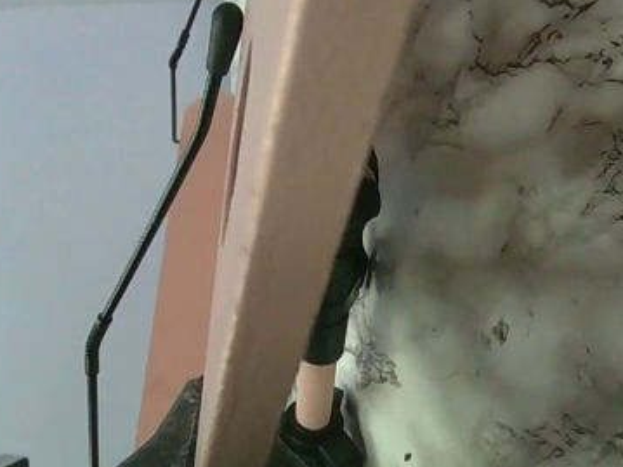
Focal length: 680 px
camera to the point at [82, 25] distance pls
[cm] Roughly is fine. 84cm
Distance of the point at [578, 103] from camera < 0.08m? no
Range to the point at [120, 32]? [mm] 849mm
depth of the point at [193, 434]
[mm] 104mm
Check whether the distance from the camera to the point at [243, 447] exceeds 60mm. yes
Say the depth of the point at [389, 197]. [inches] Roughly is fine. 12in
